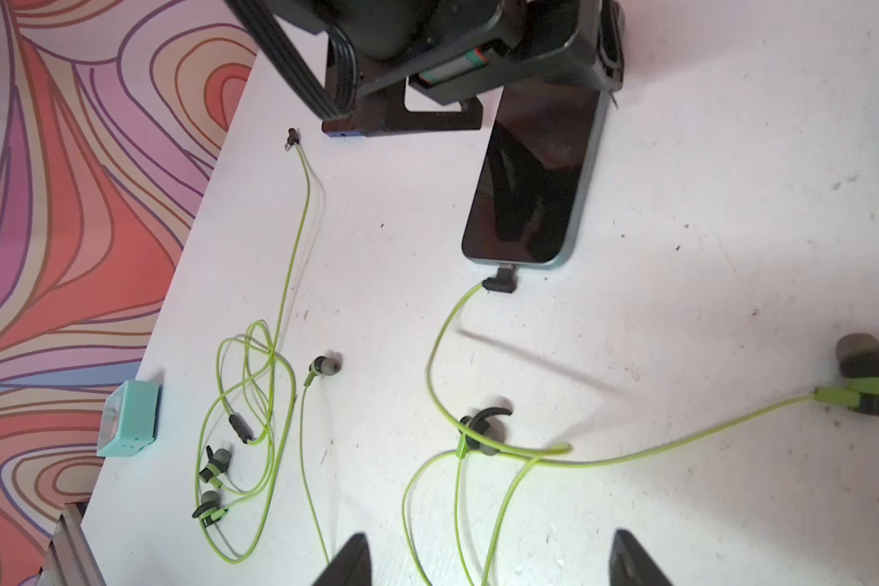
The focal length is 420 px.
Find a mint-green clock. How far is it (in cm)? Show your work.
Position in the image: (133, 418)
Endpoints: (102, 413), (157, 419)
Size in pixels = √((157 - 102)² + (419 - 413)²) = 55 px
True size ≈ 5.7 cm
Depth = focal length × true size / size in pixels = 420 × 5.7 / 55 = 43.5 cm
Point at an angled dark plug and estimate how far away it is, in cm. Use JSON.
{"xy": [500, 284], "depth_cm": 23.7}
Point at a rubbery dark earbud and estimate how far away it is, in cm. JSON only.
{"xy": [484, 425], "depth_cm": 21.5}
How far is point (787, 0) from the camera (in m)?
0.194
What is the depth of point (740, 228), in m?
0.180
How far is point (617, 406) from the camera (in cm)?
18.9
